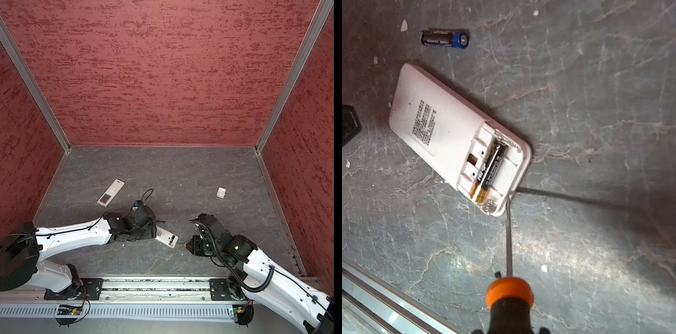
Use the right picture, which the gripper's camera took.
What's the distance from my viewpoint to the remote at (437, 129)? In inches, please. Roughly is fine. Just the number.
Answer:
7
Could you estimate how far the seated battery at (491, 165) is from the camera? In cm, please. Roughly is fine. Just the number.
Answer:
17
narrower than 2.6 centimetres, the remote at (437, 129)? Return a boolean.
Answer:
false
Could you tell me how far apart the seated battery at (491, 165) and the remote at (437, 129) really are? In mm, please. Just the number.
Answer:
50
